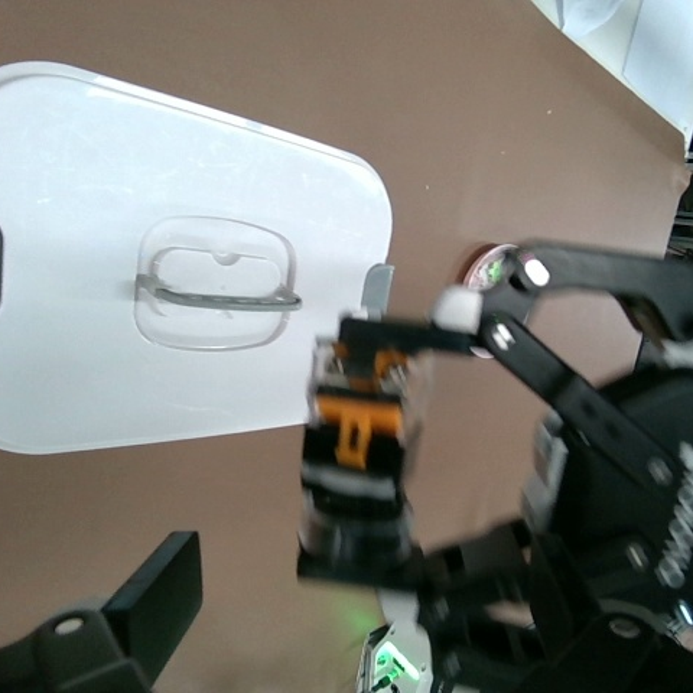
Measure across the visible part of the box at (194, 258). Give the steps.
Actual size ≈ 29.4 cm
Opposite edges: (2, 258), (387, 258)
Size in pixels = 387 − 2 = 385 px
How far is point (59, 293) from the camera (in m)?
0.338
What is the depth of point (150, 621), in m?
0.121
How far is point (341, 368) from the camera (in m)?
0.168
